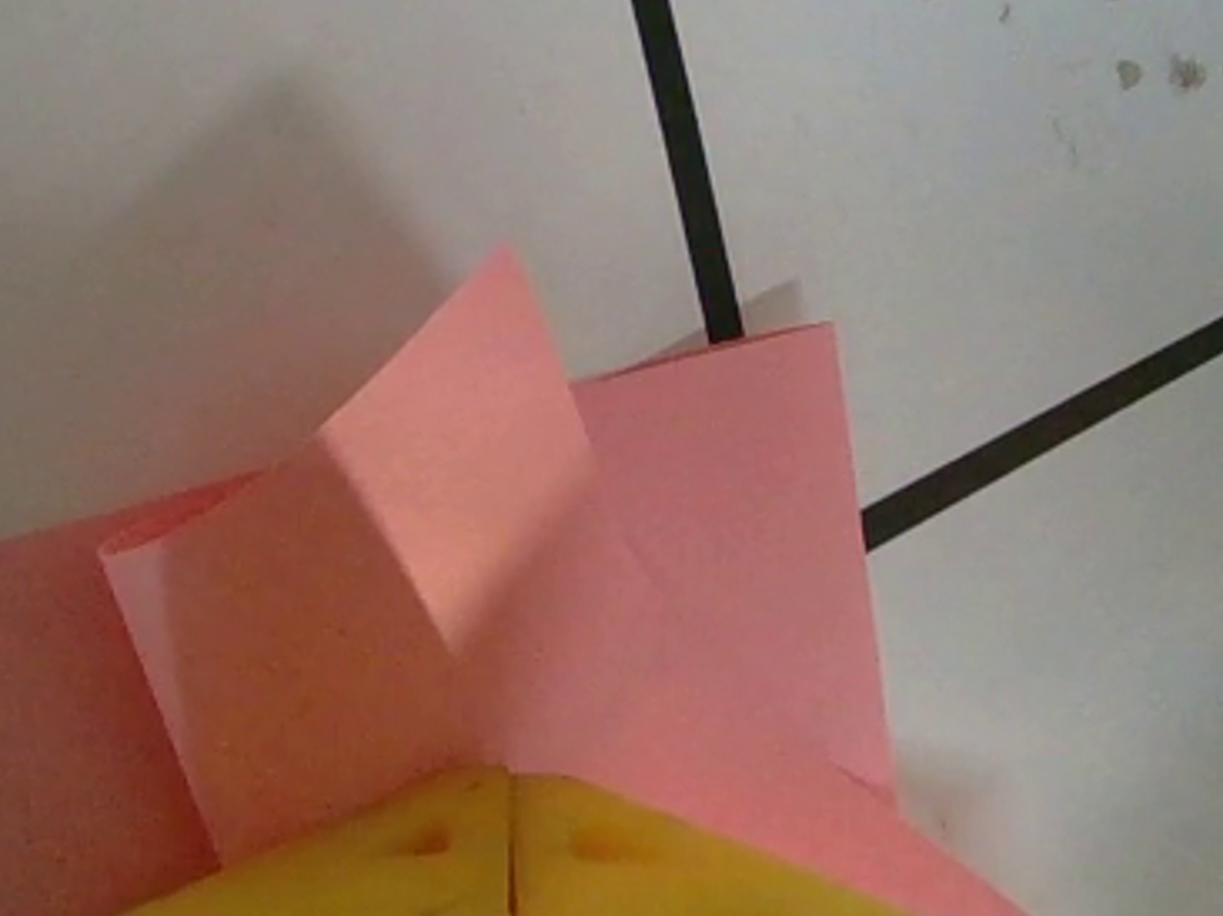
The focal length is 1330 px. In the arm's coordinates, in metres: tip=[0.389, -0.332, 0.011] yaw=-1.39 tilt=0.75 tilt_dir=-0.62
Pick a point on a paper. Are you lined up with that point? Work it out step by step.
Paper: pixel (419, 559)
Where the gripper would land if lowered vertically: (477, 835)
Offset right in the image ~ -0.009 m
Offset up in the image ~ 0.021 m
Image right, in the arm's axes = (cos(yaw), sin(yaw)) = (cos(-1.39), sin(-1.39)) = (0.180, -0.984)
Image up, in the arm's axes = (-sin(yaw), cos(yaw)) = (0.984, 0.180)
Move = offset right * image right + offset up * image up = -0.009 * (0.180, -0.984) + 0.021 * (0.984, 0.180) = (0.019, 0.013) m
Goal = tip + move = (0.389, -0.332) + (0.019, 0.013) = (0.408, -0.319) m
Distance to move = sqrt(0.019**2 + 0.013**2) = 0.023 m
Lined up (within 0.02 m)? 0.023 >= 0.02, so no
